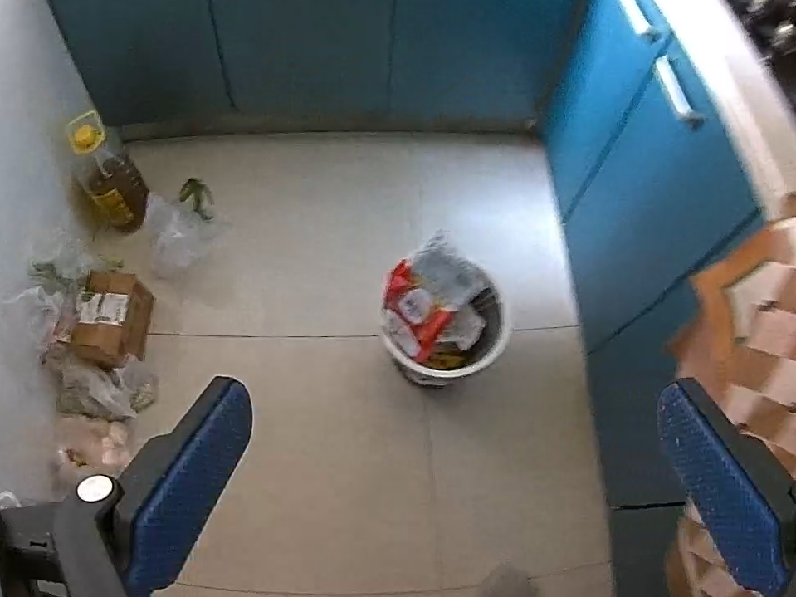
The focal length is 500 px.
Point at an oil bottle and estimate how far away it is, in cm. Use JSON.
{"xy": [108, 178], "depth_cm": 98.8}
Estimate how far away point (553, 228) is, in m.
1.285
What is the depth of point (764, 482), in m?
0.070
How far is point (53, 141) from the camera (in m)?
0.889
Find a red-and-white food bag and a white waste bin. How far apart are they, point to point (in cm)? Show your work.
Red-and-white food bag: pixel (419, 306), depth ~ 89.4 cm
White waste bin: pixel (494, 345), depth ~ 88.6 cm
Difference in the image plane ~ 15.2 cm
Depth difference = 89.4 - 88.6 = 0.8 cm
Distance = sqrt(difference in the image plane**2 + depth difference**2) = sqrt(15.2**2 + 0.8**2) = 15.2 cm
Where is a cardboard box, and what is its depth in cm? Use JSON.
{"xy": [112, 319], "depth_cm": 88.5}
